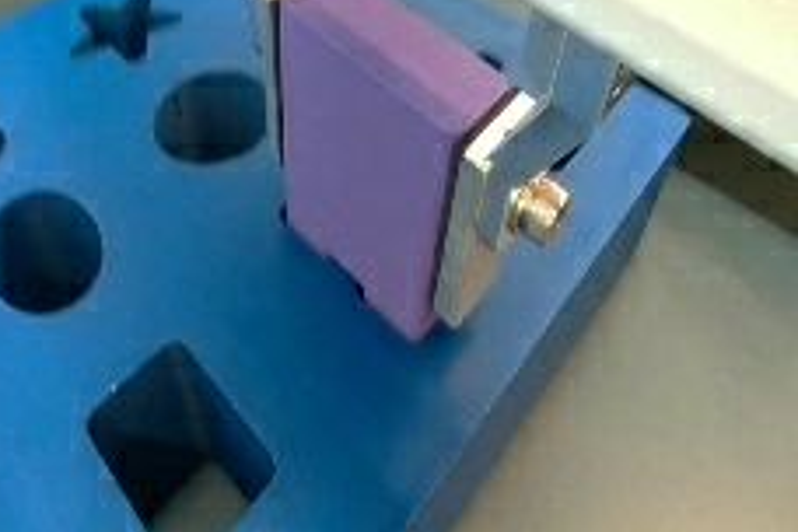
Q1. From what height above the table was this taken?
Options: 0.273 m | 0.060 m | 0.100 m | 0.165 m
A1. 0.165 m

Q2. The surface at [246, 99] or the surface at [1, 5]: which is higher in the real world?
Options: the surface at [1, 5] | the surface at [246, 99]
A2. the surface at [246, 99]

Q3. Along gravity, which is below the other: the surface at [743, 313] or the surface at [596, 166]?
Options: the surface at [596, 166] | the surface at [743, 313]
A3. the surface at [743, 313]

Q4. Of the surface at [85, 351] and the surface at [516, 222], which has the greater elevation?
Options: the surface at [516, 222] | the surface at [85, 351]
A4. the surface at [516, 222]

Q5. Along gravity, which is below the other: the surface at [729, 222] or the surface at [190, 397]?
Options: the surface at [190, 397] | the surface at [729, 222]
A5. the surface at [729, 222]

